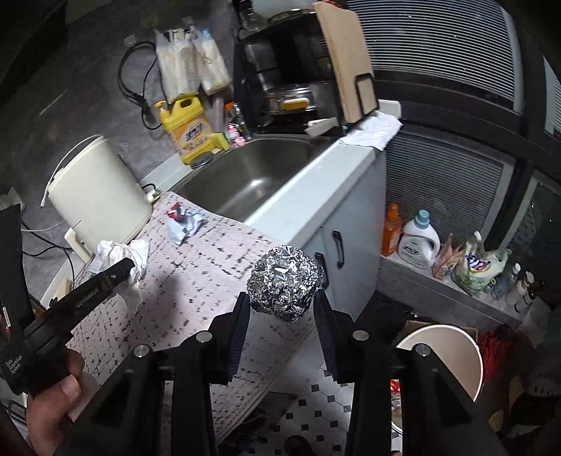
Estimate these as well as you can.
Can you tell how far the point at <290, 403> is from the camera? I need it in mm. 833 millimeters
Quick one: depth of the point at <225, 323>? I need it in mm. 86 millimeters
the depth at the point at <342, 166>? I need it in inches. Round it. 15 inches
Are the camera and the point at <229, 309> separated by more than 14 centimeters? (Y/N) Y
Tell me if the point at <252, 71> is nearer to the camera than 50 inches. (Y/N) Y
